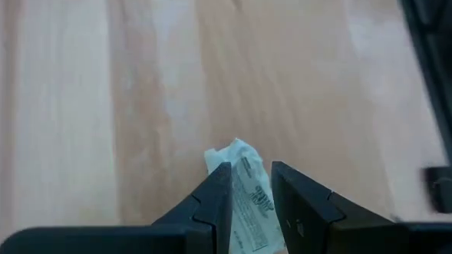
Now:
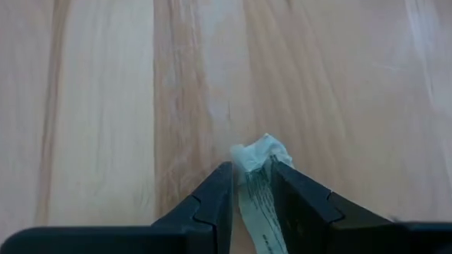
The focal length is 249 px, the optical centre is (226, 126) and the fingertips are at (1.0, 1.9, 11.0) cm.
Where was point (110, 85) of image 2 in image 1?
[68, 89]
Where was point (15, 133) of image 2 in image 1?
out of view
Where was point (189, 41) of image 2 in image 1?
[143, 44]
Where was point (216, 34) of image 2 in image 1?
[169, 38]
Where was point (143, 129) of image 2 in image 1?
[103, 131]
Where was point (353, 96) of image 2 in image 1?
[297, 92]
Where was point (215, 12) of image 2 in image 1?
[168, 16]
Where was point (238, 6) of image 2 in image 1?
[190, 11]
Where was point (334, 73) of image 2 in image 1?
[281, 72]
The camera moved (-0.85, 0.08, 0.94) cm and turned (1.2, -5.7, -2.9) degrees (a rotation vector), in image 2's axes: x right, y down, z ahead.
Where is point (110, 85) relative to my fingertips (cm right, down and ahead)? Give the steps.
Match in image 1: (68, 89)
Lens distortion: small
Corrected for the turn = (68, 89) rotated by (-1.2, 5.7, 2.9) degrees = (103, 89)
Shift in x = 103 - 110 = -7 px, too small to triangulate
Depth by eye: about 10.6 cm
Right of the camera = (x - centre x) * depth / focal length = (110 - 226) * 10.6 / 249 = -4.9 cm
Down from the camera = (y - centre y) * depth / focal length = (85 - 126) * 10.6 / 249 = -1.7 cm
Offset = (right, down, depth) - fingertips = (-4.9, -1.7, 10.6) - (1.0, 1.9, 11.0) = (-5.9, -3.6, -0.4) cm
Would the fingertips close on that exact spot? no
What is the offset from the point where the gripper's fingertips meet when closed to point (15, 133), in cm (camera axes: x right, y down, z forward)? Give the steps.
Match in image 1: out of view, so can't triangulate
Depth by eye: about 9.8 cm
Right of the camera = (x - centre x) * depth / focal length = (15 - 226) * 9.8 / 249 = -8.3 cm
Down from the camera = (y - centre y) * depth / focal length = (133 - 126) * 9.8 / 249 = 0.3 cm
Offset = (right, down, depth) - fingertips = (-8.3, 0.3, 9.8) - (1.0, 1.9, 11.0) = (-9.3, -1.6, -1.2) cm
Would the fingertips close on that exact spot? no
